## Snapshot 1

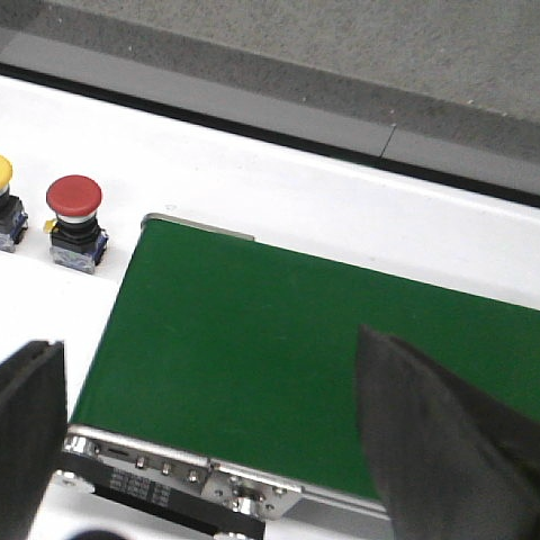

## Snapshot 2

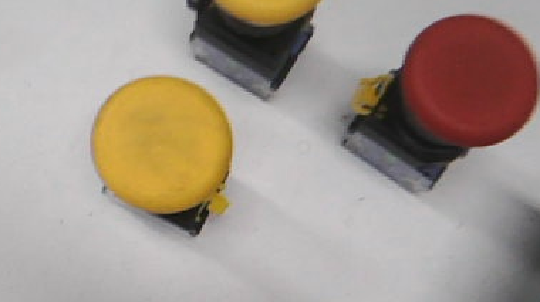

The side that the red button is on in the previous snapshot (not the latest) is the left.
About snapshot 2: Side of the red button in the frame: right.
